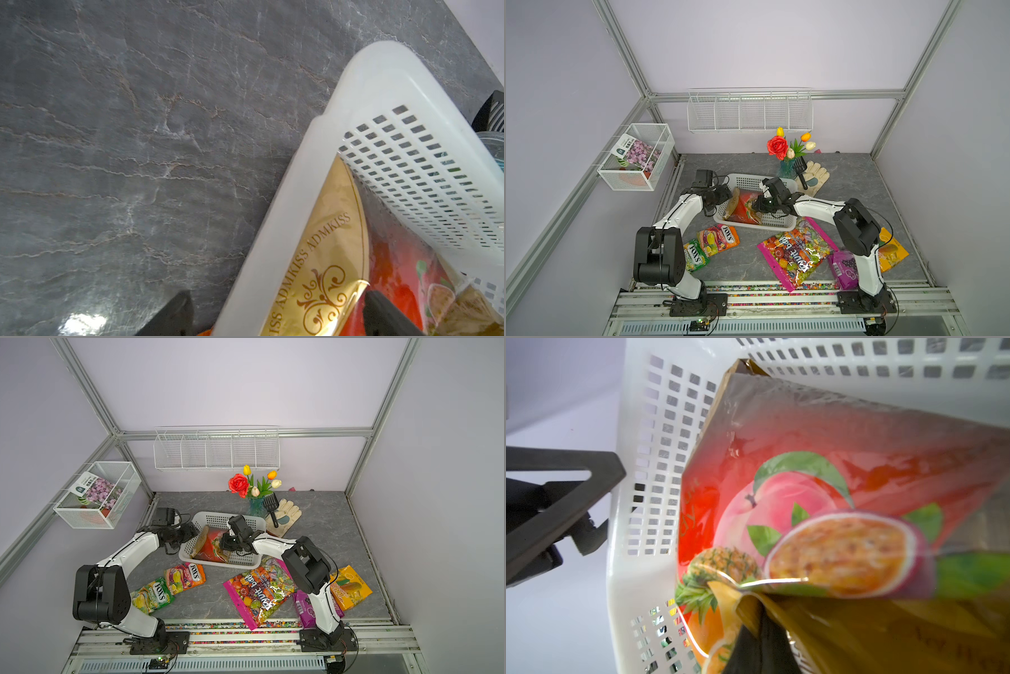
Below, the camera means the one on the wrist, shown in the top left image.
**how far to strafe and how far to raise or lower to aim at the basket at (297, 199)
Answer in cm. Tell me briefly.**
Move 0.9 centimetres to the right and 4.4 centimetres up to align with the basket at (297, 199).

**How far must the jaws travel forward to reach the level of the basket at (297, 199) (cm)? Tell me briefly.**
Estimated 1.2 centimetres.

